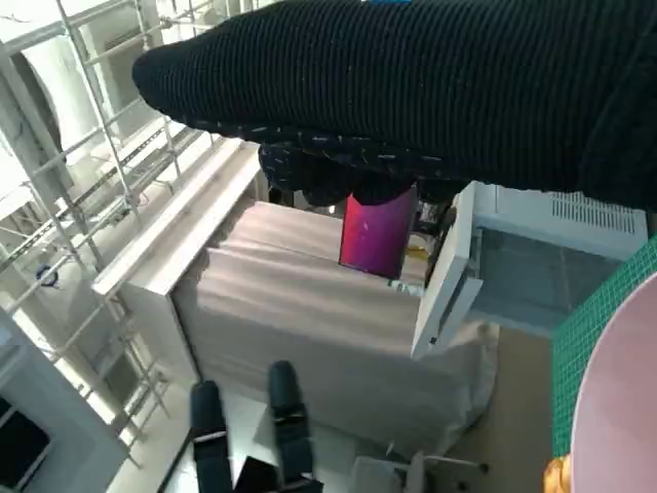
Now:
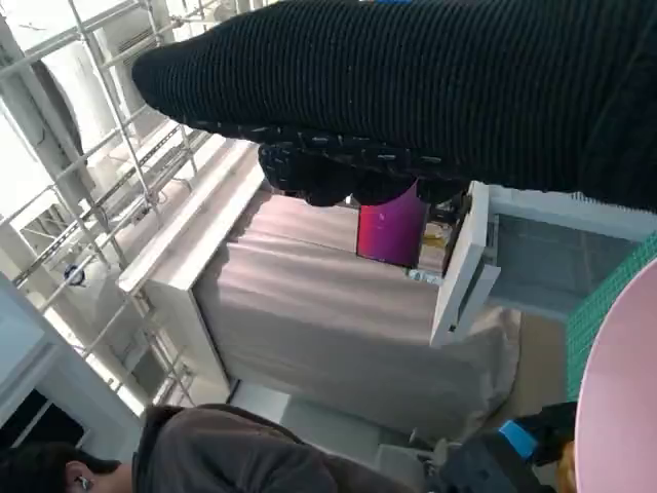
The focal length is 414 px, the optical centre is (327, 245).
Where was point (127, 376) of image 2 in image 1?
[99, 382]
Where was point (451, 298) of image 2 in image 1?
[433, 310]
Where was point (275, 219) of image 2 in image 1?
[259, 225]
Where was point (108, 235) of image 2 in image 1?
[85, 236]
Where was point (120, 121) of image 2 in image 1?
[103, 120]
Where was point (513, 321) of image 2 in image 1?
[492, 335]
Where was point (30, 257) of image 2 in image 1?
[1, 256]
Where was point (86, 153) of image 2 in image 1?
[65, 151]
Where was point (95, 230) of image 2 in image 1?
[72, 230]
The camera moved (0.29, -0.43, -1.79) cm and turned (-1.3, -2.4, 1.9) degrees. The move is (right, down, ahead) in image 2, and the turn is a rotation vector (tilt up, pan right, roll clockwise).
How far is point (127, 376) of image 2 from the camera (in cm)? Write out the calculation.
Same point in image 1: (99, 382)
Lens distortion: small
Without the rotation = (99, 382) rotated by (1.3, 2.4, -1.9) degrees = (127, 376)
Shift in x = 127 - 127 = 0 px, too small to triangulate
Depth by eye ≈ 351.8 cm
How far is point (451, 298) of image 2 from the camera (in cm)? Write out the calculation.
Same point in image 1: (433, 310)
Lens distortion: small
Without the rotation = (433, 310) rotated by (1.3, 2.4, -1.9) degrees = (453, 297)
Shift in x = 453 - 451 = 2 px, too small to triangulate
Depth by eye ≈ 168.0 cm
